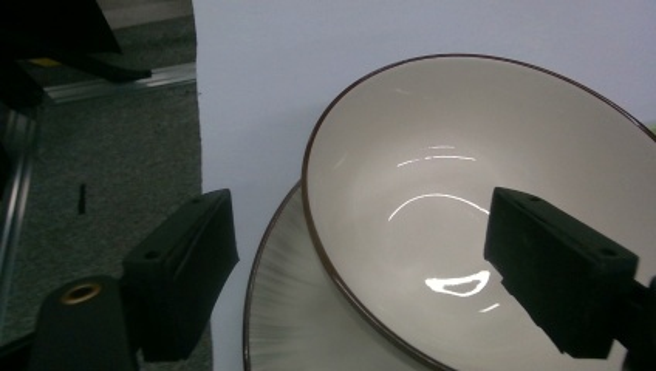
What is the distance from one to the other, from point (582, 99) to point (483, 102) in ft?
0.108

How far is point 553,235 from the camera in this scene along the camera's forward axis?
0.071 metres

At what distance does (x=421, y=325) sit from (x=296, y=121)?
134 millimetres

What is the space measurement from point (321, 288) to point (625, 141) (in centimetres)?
12.4

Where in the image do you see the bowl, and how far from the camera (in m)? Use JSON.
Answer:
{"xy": [464, 178], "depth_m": 0.164}

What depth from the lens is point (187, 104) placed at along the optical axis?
1.143 m

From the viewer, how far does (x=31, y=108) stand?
111.3 centimetres

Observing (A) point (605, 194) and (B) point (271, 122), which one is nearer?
(A) point (605, 194)

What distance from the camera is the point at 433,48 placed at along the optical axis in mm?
240

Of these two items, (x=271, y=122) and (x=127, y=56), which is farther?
(x=127, y=56)

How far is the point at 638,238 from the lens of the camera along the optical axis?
0.107 metres

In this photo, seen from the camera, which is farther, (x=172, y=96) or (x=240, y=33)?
(x=172, y=96)

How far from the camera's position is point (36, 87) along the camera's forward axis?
1116 millimetres

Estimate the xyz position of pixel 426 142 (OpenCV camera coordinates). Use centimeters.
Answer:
(4.4, -1.9, 15.1)

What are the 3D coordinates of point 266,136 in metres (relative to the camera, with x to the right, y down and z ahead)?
(-0.037, -0.030, 0.205)

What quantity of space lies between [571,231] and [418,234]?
0.097 metres

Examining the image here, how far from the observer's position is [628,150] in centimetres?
11.0

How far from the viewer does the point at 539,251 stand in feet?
0.247
